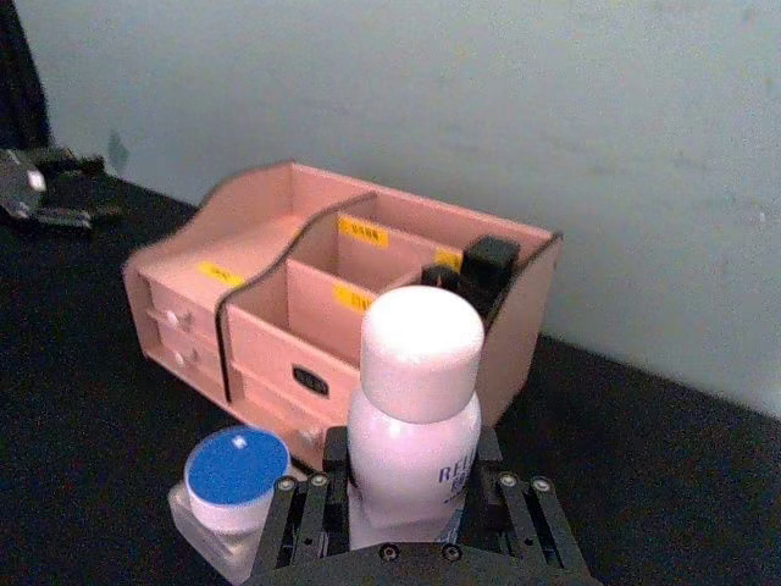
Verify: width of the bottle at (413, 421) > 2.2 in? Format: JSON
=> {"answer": false}
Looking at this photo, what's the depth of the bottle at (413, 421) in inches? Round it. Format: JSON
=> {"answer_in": 5}
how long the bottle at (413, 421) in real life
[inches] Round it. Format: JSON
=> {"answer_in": 3}
